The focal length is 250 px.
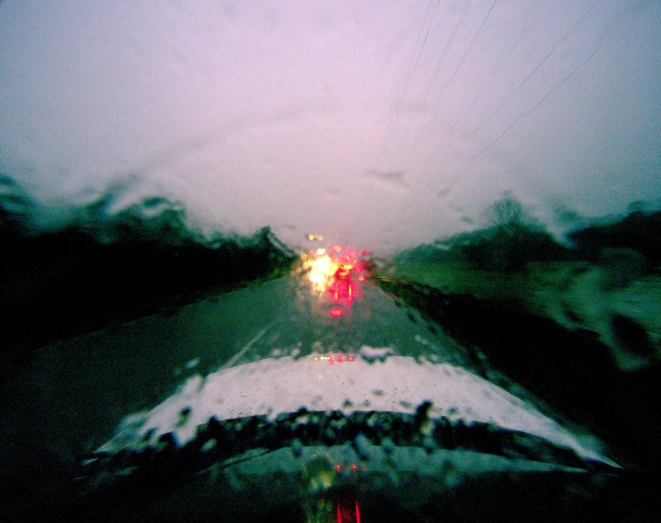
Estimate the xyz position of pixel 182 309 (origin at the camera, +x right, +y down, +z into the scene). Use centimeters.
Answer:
(-537, 171, 873)

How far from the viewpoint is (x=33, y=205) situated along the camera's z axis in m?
8.60

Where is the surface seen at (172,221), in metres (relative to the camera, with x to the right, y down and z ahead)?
(-7.17, -1.69, 10.91)

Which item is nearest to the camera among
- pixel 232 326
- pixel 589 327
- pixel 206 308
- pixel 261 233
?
pixel 589 327

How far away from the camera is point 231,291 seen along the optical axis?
43.2 ft

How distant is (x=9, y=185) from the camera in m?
8.94

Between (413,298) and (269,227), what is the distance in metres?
31.3

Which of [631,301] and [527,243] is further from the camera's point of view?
[631,301]

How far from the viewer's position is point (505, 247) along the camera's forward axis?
4527mm

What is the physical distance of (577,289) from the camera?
366 cm

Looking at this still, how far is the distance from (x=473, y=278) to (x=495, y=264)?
1.05m

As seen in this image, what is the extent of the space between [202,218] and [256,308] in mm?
12483

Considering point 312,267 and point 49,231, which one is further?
point 312,267

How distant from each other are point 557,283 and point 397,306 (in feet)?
16.0

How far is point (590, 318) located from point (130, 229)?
17.6 metres

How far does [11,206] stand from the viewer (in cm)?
837

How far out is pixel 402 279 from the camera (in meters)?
12.5

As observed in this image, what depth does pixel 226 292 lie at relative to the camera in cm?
1315

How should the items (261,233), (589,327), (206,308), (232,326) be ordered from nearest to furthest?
(589,327) < (232,326) < (206,308) < (261,233)

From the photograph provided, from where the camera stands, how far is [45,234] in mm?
9849

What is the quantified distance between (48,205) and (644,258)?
77967 mm

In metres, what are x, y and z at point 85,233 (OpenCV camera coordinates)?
(-10.35, -1.11, 10.27)

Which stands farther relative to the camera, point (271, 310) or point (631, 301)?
point (631, 301)
